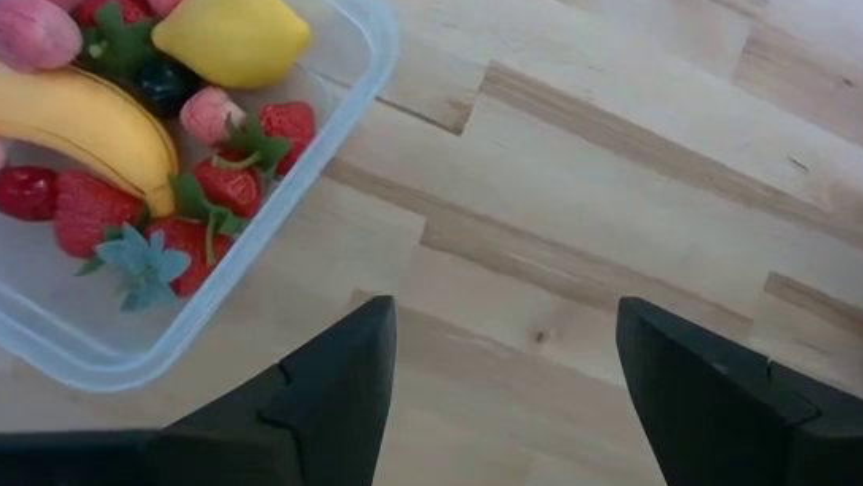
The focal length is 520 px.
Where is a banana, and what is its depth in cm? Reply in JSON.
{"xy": [59, 110], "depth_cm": 19.8}
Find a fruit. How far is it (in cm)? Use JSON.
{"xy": [232, 32], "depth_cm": 20.8}
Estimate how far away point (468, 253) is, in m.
0.257
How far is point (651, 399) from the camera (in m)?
0.093
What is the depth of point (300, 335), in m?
0.242
